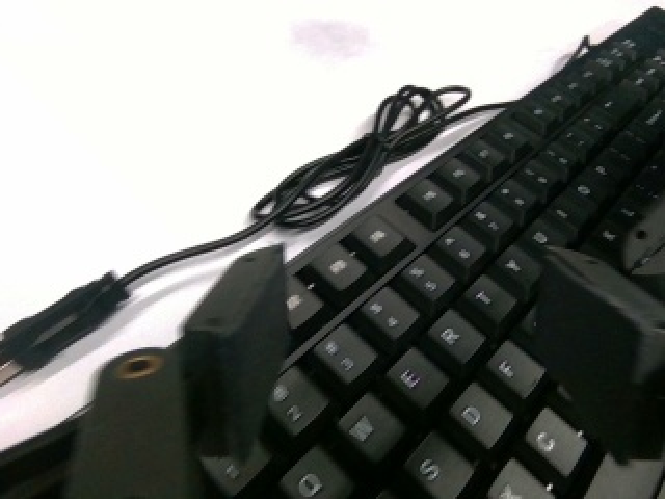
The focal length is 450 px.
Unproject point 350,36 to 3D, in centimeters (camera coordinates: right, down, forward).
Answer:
(1.2, -13.3, 28.0)

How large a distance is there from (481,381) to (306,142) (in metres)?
0.136

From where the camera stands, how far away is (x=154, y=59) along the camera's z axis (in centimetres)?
24.8

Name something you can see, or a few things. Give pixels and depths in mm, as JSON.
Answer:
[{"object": "USB plug", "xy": [40, 335], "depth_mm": 138}]

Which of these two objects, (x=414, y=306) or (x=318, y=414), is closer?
(x=318, y=414)

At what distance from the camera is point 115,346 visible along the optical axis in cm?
14.8

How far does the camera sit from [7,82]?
0.737 ft

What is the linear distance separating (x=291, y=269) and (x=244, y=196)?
57 mm

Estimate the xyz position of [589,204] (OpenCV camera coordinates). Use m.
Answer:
(0.103, -0.018, 0.172)

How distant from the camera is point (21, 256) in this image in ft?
0.543

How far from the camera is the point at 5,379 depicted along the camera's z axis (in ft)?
0.447

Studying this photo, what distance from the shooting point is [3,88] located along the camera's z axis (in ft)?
0.727

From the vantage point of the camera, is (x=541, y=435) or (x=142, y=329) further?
(x=142, y=329)

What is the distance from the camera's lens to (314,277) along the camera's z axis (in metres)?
0.144

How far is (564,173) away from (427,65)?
120mm

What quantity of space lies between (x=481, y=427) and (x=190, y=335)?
85 mm

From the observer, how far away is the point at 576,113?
0.216 m

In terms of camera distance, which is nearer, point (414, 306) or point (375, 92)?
point (414, 306)
